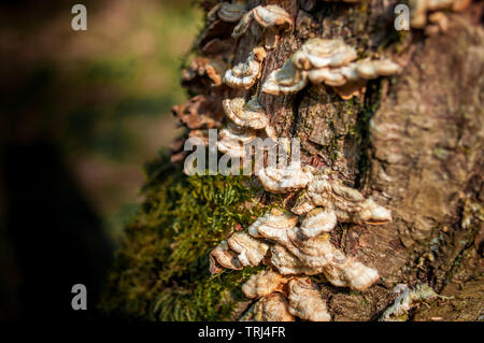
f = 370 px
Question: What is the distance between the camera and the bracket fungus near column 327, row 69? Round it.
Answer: 6 inches

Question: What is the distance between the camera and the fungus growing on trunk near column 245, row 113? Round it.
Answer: 8 inches

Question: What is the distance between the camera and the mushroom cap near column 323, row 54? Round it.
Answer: 6 inches

